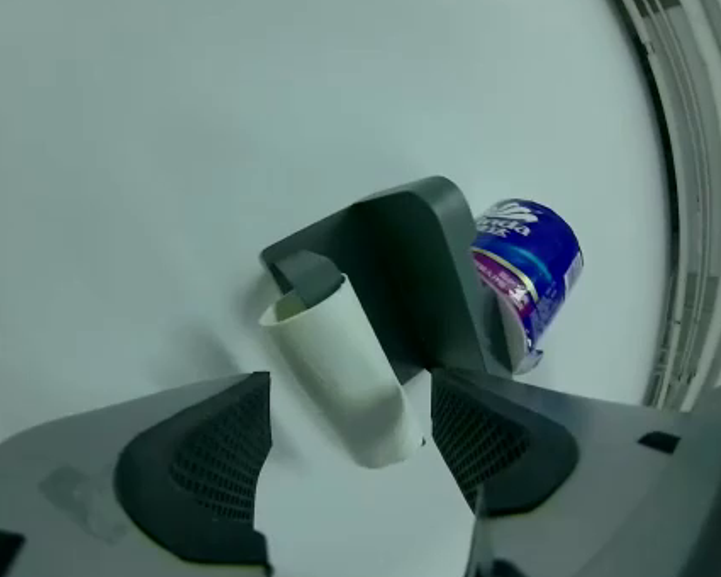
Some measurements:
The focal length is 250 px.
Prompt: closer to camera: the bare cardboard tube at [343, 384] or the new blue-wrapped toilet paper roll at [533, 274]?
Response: the bare cardboard tube

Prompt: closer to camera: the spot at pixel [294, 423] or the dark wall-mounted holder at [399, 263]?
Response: the dark wall-mounted holder at [399, 263]

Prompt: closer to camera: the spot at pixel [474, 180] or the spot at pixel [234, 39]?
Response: the spot at pixel [234, 39]

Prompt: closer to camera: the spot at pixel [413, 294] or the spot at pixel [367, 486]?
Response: the spot at pixel [413, 294]

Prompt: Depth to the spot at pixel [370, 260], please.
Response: about 0.191 metres

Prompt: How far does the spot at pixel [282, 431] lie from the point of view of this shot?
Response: about 0.200 metres

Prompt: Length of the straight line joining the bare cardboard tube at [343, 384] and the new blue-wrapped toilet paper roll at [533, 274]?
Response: about 0.123 metres

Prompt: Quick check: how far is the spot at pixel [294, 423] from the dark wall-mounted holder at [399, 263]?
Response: about 0.156 metres

